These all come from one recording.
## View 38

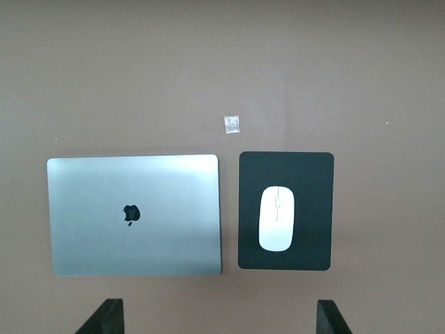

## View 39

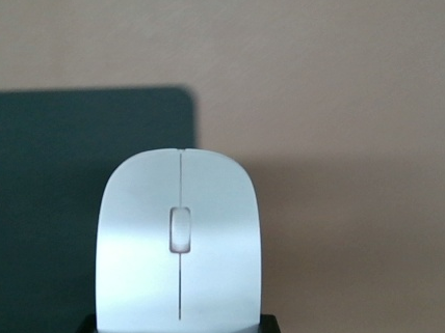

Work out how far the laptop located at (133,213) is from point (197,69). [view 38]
27.5 centimeters
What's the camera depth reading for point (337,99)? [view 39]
25.5 centimeters
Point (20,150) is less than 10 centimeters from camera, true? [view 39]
No
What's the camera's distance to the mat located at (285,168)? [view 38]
56.4 centimeters
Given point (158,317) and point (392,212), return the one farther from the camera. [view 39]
Point (392,212)
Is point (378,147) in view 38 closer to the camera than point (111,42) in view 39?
No
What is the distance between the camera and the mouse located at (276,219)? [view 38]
56.7 centimeters
